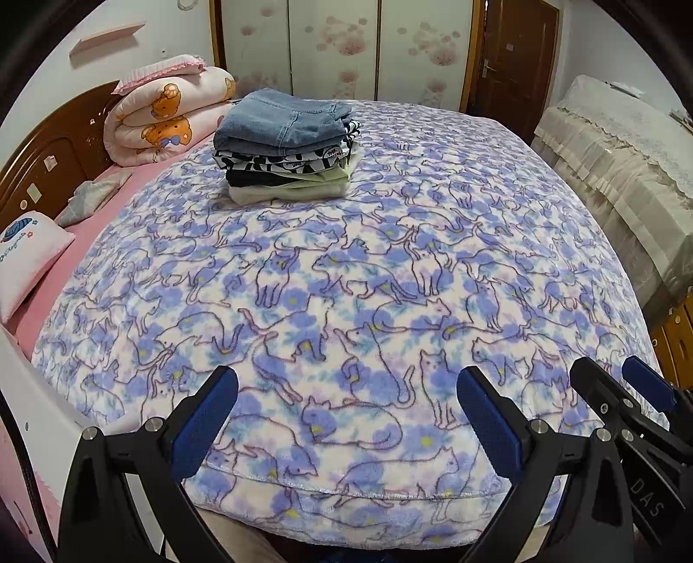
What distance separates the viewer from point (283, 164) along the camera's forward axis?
19.34 inches

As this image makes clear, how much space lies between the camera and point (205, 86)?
80.8 centimetres

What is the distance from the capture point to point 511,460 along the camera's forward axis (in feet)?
0.198

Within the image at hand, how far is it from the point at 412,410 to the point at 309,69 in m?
2.369

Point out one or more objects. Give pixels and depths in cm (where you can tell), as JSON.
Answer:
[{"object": "fleece blanket", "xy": [390, 277], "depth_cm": 40.8}, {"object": "small pink pillow", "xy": [26, 256]}, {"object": "wooden headboard", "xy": [48, 160]}]

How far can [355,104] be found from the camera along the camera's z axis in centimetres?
120.1

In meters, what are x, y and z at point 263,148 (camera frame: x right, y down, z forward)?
(-0.163, -0.290, 0.458)

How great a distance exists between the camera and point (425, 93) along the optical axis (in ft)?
5.313

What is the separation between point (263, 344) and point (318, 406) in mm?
110

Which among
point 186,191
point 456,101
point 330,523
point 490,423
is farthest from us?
point 456,101

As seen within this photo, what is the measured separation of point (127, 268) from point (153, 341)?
0.231 meters

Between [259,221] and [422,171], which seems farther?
[422,171]

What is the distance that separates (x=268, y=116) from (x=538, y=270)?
659 mm

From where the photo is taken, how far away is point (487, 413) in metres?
0.082

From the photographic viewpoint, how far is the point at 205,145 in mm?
821

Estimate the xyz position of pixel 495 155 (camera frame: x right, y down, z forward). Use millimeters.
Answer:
(544, -501, 762)

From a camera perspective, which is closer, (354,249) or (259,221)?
(354,249)

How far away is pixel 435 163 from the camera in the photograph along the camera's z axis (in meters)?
0.670
